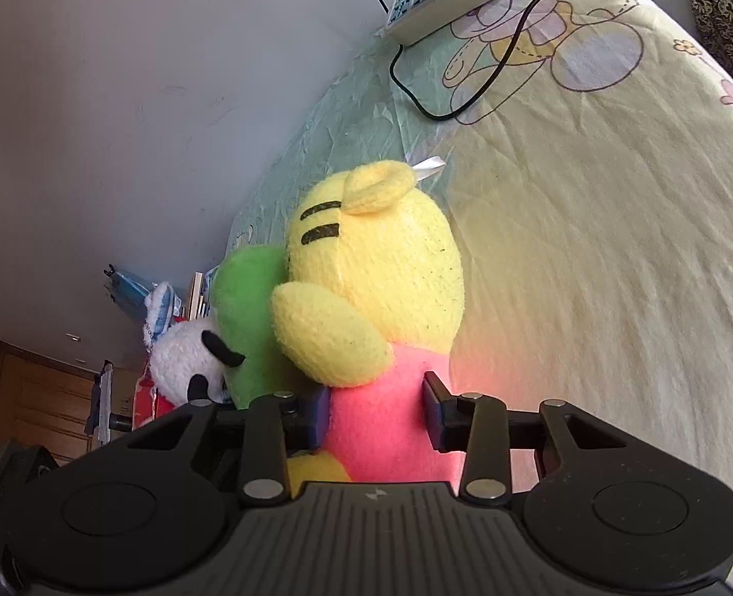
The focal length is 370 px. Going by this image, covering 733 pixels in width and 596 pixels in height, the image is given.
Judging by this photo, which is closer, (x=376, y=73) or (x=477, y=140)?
(x=477, y=140)

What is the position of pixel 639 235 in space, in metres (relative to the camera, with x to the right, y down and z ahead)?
(0.117, -0.026, 0.131)

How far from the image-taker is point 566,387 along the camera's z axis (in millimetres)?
146

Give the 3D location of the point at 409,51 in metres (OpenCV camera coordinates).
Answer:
(0.044, -0.265, 0.347)

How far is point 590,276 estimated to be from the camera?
149mm

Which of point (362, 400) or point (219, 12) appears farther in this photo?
point (219, 12)

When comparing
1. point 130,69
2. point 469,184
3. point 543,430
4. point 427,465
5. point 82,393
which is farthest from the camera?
point 82,393

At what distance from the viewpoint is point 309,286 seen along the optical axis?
12.2 cm

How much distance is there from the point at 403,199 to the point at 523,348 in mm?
94

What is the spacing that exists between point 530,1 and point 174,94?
1.798 ft

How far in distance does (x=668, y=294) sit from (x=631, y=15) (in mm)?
174

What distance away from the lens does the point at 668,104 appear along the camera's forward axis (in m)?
0.121

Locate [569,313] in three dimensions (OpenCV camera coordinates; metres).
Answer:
(0.091, 0.007, 0.154)

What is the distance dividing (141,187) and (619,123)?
842 mm

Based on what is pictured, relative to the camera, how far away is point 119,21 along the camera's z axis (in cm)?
36.0

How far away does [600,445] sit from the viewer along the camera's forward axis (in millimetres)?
69

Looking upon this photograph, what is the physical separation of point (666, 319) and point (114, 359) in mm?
2355

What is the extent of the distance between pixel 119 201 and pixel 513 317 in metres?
0.881

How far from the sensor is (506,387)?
17.2 centimetres

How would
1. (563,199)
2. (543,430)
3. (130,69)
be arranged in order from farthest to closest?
1. (130,69)
2. (563,199)
3. (543,430)

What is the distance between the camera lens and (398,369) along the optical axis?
0.119 m

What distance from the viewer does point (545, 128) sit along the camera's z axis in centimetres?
18.5

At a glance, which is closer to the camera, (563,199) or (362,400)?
(362,400)
